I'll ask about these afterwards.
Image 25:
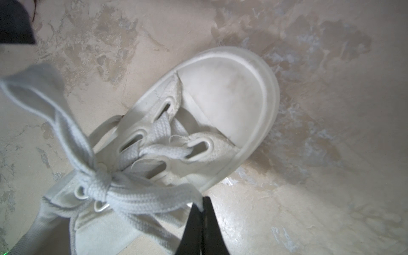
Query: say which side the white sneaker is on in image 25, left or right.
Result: left
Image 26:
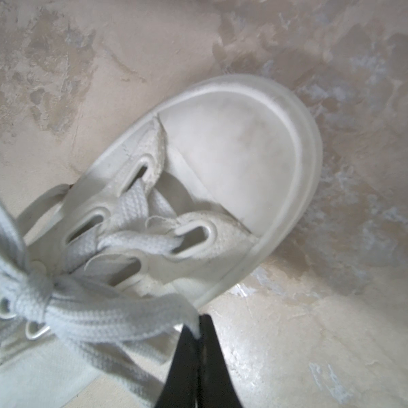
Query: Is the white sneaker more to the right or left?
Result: left
